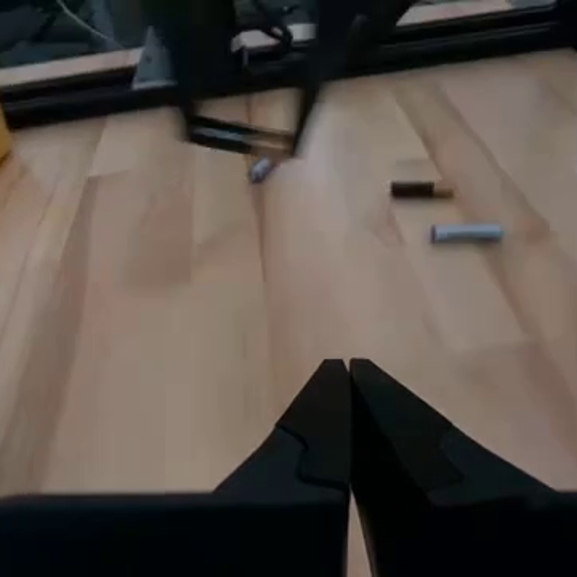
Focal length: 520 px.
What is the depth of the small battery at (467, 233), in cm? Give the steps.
Real size ~ 4.4 cm
Edges: (431, 233), (504, 233)
Apparent size = 504 - 431 = 73 px
Depth = focal length * real size / apparent size = 520 * 4.4 / 73 = 31.3 cm
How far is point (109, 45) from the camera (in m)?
2.662
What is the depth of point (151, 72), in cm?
52.1
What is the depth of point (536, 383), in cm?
24.9
